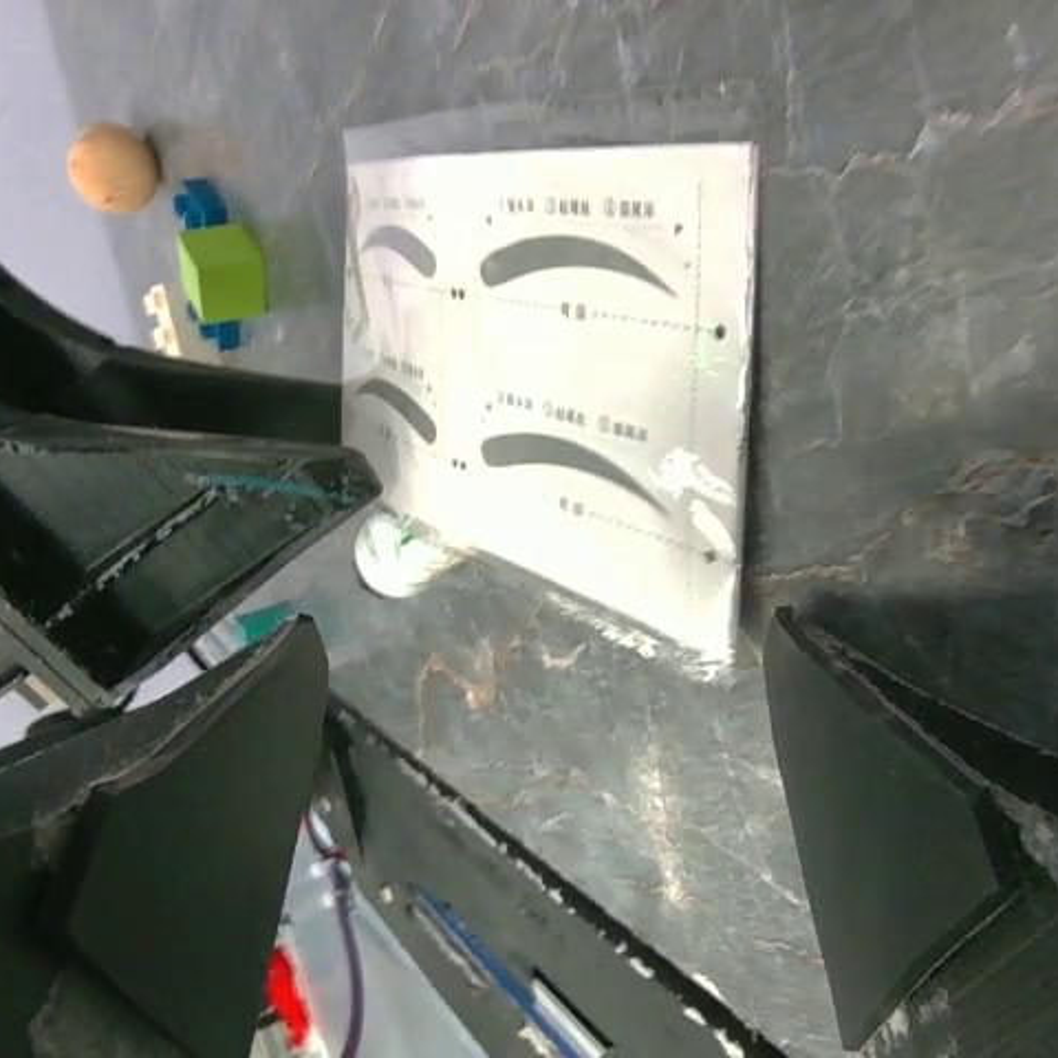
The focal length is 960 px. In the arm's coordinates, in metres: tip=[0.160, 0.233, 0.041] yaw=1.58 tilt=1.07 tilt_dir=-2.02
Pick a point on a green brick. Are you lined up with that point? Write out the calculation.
Green brick: at (219, 252)
Spot straight below the gripper: (708, 582)
Offset right in the picture: about -0.251 m
Offset up in the picture: about 0.013 m
Picture right, in the arm's axes = (cos(yaw), sin(yaw)) = (cos(1.58), sin(1.58)) = (-0.009, 1.000)
Picture up, in the arm's axes = (-sin(yaw), cos(yaw)) = (-1.000, -0.009)
Move = offset right * picture right + offset up * picture up = -0.251 * (-0.009, 1.000) + 0.013 * (-1.000, -0.009) = (-0.011, -0.251) m
Goal = tip + move = (0.160, 0.233) + (-0.011, -0.251) = (0.149, -0.018) m
Distance to move = sqrt((-0.011)^2 + (-0.251)^2) = 0.251 m
Lined up (within 0.02 m)? 0.251 >= 0.02, so no
